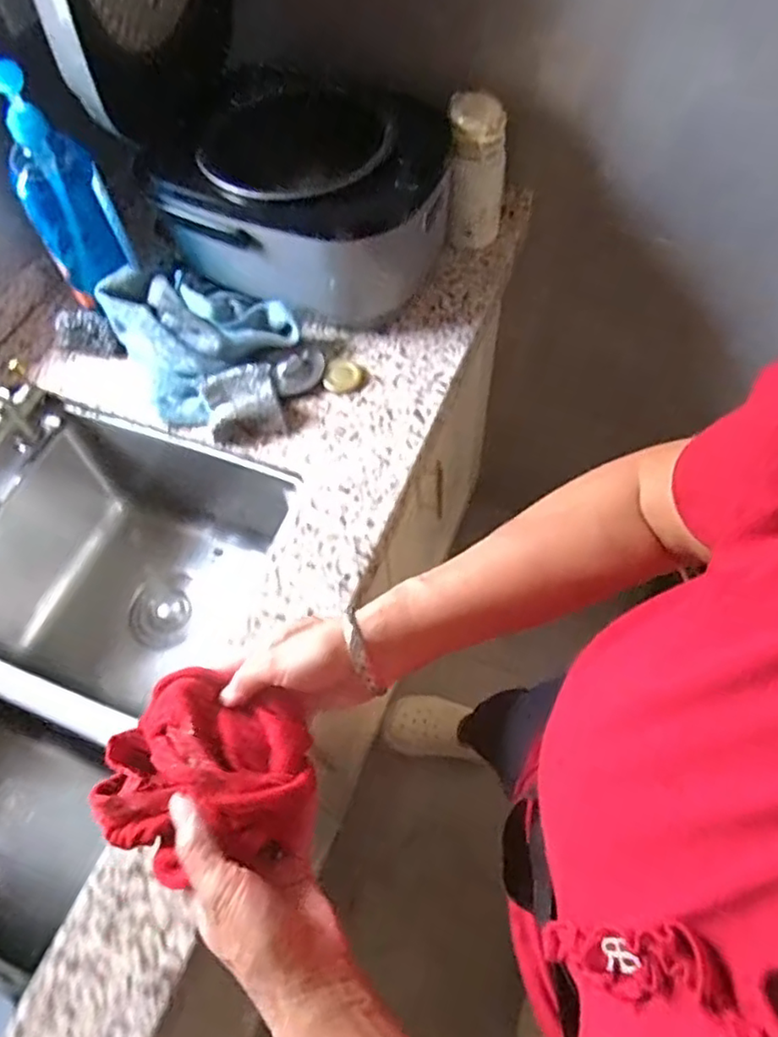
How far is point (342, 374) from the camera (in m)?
0.79
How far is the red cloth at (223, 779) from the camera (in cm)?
41.4
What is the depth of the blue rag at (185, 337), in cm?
79.7
